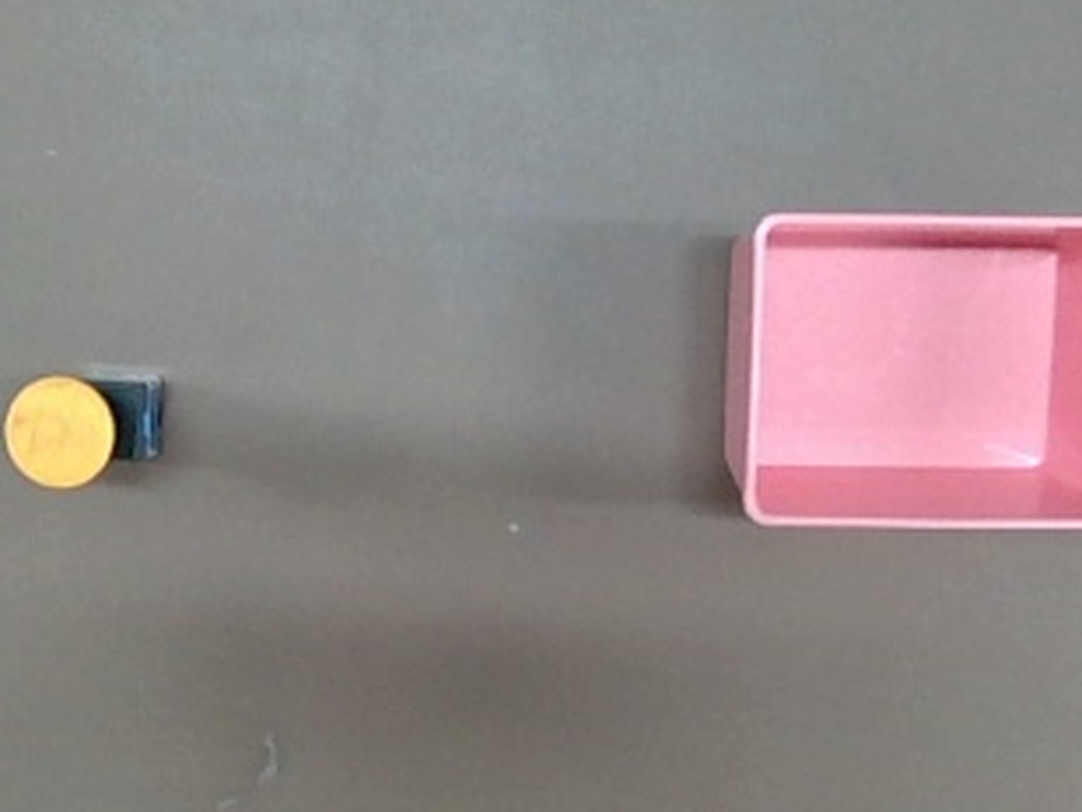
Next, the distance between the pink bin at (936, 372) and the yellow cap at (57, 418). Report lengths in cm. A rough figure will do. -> ~34 cm
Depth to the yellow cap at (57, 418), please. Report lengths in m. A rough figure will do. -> ~0.47 m
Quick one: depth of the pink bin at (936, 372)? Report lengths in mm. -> ~536 mm
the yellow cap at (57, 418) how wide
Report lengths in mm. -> ~38 mm
